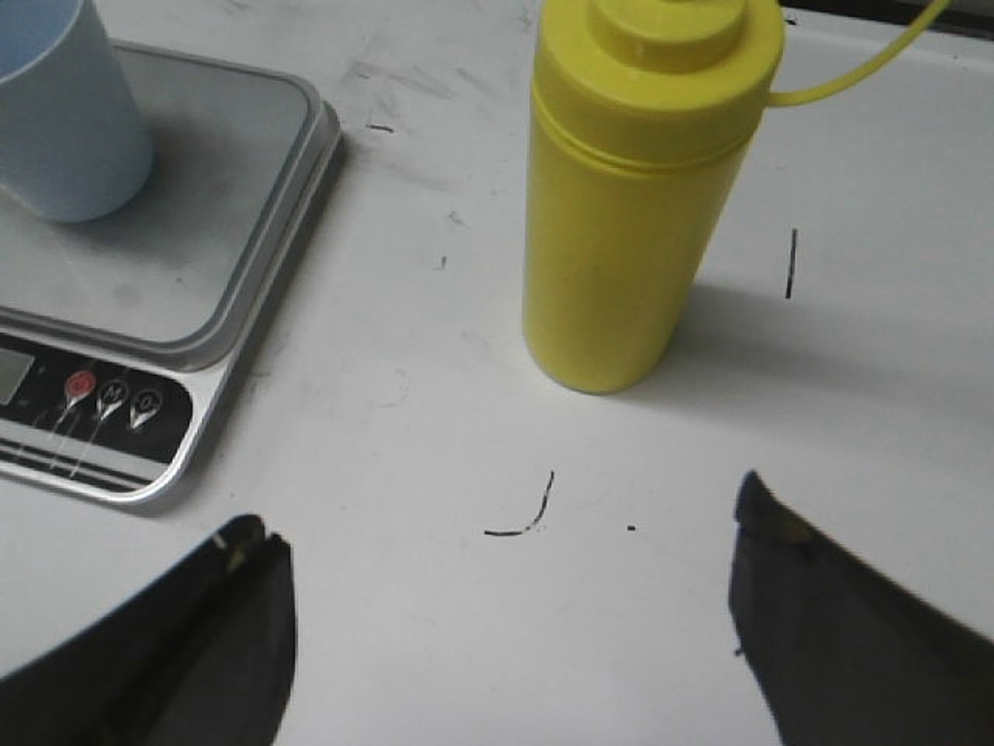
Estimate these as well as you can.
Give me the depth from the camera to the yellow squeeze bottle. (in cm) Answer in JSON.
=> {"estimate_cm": 18.2}
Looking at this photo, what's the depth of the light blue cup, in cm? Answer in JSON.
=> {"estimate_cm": 27.9}
